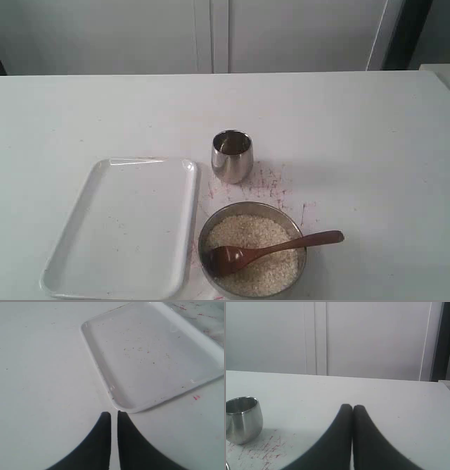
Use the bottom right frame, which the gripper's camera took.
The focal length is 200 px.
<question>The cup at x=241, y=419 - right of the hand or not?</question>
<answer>no</answer>
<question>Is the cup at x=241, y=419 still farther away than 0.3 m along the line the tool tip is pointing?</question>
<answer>no</answer>
